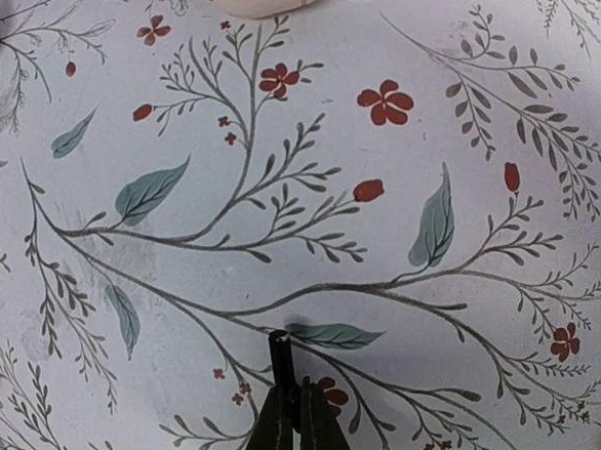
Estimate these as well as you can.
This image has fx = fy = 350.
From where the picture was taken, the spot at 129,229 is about 4 inches away.
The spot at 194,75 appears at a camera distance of 4 inches.
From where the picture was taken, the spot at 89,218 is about 4 inches away.
